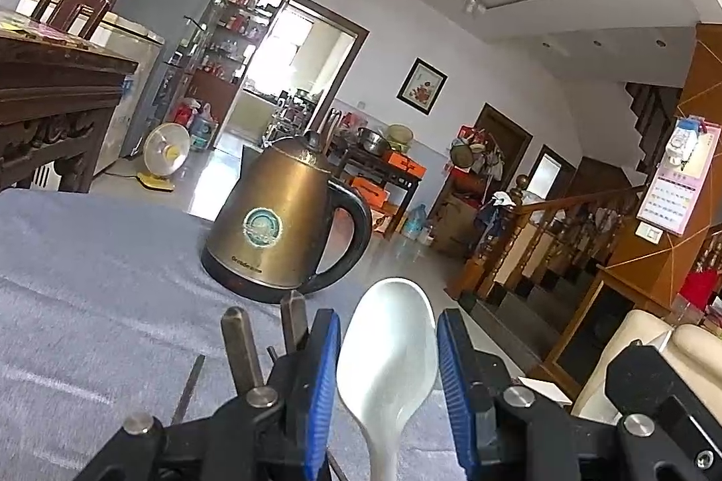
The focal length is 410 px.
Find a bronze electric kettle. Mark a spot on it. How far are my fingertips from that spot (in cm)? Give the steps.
Where the fingertips would meet: at (382, 323), depth ≈ 13.1 cm
Bronze electric kettle: at (264, 248), depth ≈ 51.5 cm
Ahead = object depth - fingertip depth = 51.5 - 13.1 = 38.4 cm
Right of the fingertips ≈ -15.5 cm
Down from the fingertips ≈ 0.5 cm
Total distance = √(ahead² + right² + down²) = √(38.4² + (-15.5)² + 0.5²) = 41.4 cm
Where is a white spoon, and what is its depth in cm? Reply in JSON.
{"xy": [386, 368], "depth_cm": 12.5}
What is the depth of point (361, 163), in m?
4.441
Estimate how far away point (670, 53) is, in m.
2.917
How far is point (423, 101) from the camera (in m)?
4.969
